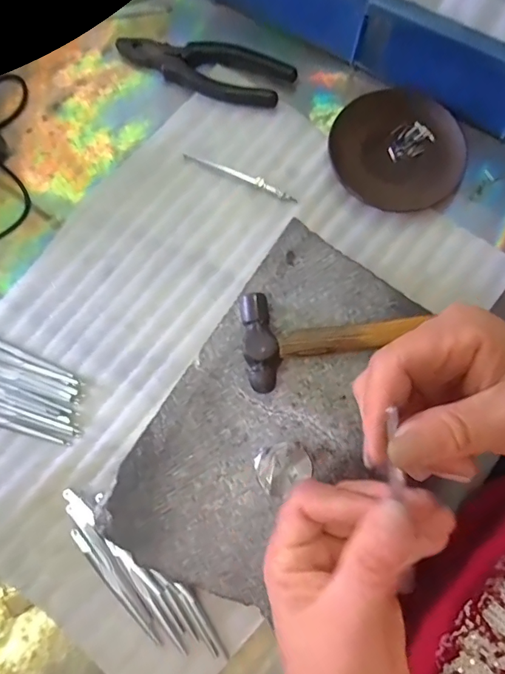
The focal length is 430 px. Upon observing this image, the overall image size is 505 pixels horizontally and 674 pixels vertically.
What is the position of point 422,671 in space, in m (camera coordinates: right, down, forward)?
(0.096, 0.189, 0.243)

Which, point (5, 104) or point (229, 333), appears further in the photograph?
point (5, 104)

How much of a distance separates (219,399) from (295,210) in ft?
0.616

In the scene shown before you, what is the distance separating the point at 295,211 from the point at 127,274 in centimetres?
15.6

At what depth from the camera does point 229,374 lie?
0.292 meters

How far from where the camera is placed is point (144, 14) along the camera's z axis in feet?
1.387

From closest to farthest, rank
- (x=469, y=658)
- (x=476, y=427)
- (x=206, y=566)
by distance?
1. (x=476, y=427)
2. (x=469, y=658)
3. (x=206, y=566)

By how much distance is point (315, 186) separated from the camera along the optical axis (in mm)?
377

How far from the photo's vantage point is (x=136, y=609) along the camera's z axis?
12.34 inches

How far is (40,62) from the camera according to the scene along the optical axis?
1.355 ft

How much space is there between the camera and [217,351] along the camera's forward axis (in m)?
0.295

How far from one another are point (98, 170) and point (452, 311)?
0.330 metres

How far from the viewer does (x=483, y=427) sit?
0.169 meters

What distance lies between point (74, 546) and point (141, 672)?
0.100m

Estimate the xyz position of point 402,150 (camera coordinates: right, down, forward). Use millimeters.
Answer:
(134, -166, 385)

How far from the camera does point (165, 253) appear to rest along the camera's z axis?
368 millimetres

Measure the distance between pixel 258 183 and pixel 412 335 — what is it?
246 mm

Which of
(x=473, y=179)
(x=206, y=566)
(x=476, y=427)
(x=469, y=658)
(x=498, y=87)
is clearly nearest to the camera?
(x=476, y=427)

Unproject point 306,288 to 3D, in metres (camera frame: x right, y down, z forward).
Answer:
(0.038, -0.034, 0.304)

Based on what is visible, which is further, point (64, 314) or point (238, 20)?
point (238, 20)

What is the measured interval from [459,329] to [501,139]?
296mm

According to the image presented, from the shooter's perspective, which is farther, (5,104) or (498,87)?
(5,104)

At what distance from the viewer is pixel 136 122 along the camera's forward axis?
39.7 cm
